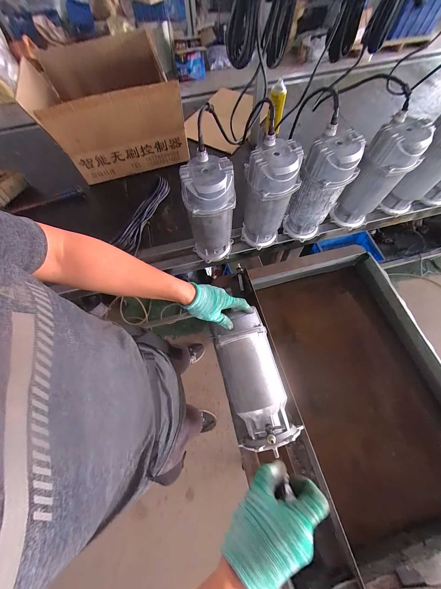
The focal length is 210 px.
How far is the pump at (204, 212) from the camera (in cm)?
59.7
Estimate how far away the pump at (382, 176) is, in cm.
63.6
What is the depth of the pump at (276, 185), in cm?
61.5
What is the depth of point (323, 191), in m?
0.57
